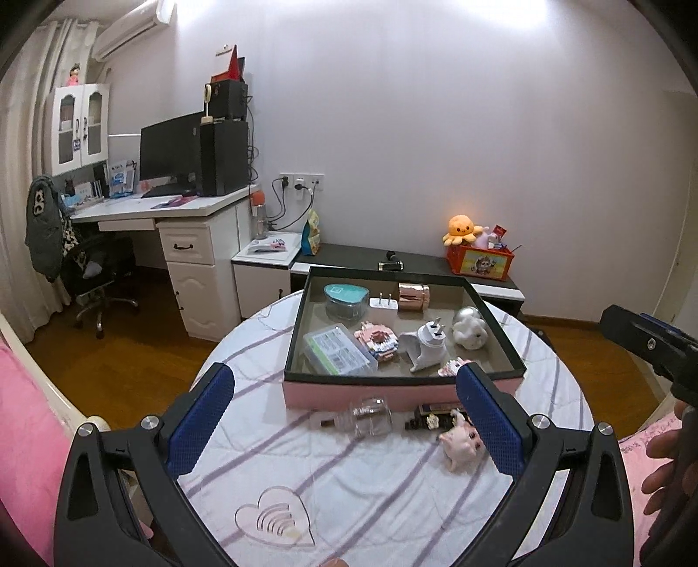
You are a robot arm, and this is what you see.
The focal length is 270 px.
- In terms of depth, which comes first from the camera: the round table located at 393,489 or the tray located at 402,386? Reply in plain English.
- Comparing the round table located at 393,489 with the tray located at 402,386, the nearer to the camera is the round table.
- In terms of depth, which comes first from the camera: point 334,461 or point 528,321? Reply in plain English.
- Comparing point 334,461 with point 528,321, the nearer to the camera is point 334,461.
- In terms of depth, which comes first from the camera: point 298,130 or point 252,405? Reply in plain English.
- Comparing point 298,130 with point 252,405, the nearer to the camera is point 252,405.
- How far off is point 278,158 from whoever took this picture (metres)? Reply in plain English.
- Looking through the camera, point 278,158 is about 1.327 metres away.
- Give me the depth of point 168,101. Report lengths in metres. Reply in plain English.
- Relative to the camera, point 168,101 sits at a depth of 1.160 metres.
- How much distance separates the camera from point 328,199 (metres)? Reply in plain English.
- Relative to the camera, point 328,199 sits at a depth of 1.410 metres.
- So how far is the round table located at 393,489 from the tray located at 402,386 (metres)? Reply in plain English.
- Measured in 3D, the distance from the round table located at 393,489 to the tray located at 402,386 is 0.106 metres.
